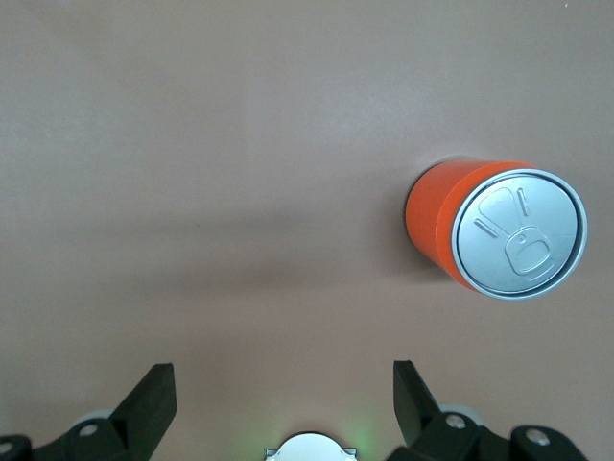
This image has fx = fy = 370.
Quick one: is the orange can near (502,225) under 9 centimeters wide?
A. Yes B. No
B. No
Give the true size of the orange can near (502,225) along its longest axis.
A. 14.2 centimeters B. 5.1 centimeters C. 8.5 centimeters D. 23.9 centimeters
D. 23.9 centimeters
